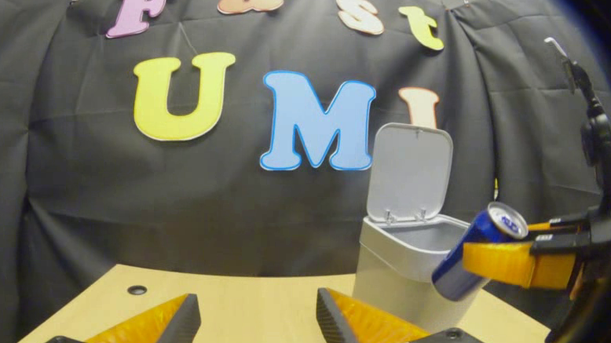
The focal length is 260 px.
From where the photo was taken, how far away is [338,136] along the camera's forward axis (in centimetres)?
76.9

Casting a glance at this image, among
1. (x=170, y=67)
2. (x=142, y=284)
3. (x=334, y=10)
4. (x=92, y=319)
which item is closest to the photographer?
(x=92, y=319)

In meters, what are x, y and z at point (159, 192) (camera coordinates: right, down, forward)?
(-0.434, 0.070, 0.660)

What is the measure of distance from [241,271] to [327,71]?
2.554ft

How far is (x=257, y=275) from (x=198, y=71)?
76.3 centimetres

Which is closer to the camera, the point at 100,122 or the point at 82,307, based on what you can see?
the point at 82,307

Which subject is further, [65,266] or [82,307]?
[65,266]

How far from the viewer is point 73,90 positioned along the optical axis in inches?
22.84

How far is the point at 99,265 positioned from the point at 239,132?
2.432 ft

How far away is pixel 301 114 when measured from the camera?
747mm

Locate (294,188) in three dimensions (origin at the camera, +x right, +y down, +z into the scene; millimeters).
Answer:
(-33, 58, 742)

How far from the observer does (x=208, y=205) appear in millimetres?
692

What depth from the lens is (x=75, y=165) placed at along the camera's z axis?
0.590m

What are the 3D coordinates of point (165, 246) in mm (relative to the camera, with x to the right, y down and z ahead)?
(-431, 270, 663)

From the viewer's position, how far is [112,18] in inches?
23.75

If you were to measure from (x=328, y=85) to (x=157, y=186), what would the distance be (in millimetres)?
644

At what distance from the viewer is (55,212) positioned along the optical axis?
1.854ft

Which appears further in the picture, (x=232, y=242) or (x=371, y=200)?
(x=232, y=242)

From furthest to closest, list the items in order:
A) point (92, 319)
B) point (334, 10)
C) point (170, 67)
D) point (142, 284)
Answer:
point (334, 10) > point (170, 67) > point (142, 284) > point (92, 319)

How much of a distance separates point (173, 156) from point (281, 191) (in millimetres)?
345

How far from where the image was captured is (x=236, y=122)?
0.709 metres

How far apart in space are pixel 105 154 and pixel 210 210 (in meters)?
0.415

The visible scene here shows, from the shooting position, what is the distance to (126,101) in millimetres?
633
